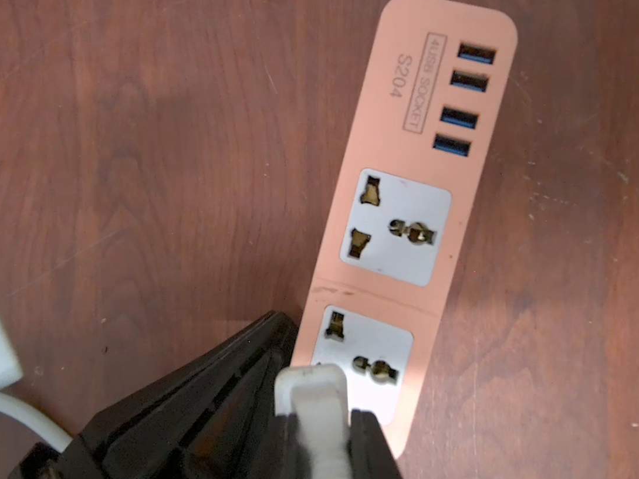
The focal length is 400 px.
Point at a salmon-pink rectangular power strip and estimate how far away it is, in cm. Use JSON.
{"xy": [445, 46], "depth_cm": 17.1}
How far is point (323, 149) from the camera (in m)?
0.185
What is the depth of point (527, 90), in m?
0.171
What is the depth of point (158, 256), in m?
0.198
